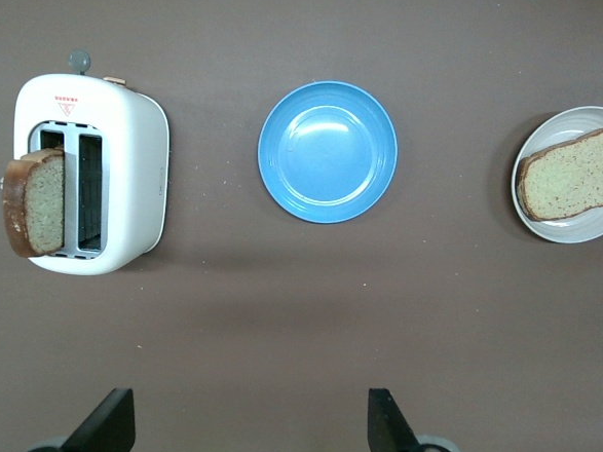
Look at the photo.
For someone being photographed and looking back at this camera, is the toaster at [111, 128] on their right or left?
right
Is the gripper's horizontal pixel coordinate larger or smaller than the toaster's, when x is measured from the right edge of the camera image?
smaller
